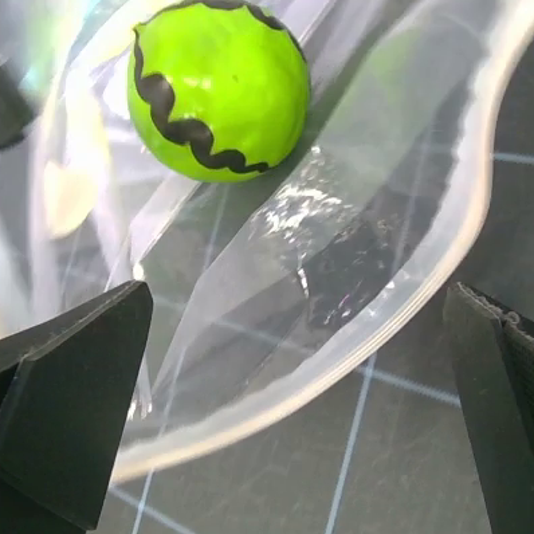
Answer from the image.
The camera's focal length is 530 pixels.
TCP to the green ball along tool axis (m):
0.101
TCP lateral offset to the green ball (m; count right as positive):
-0.032
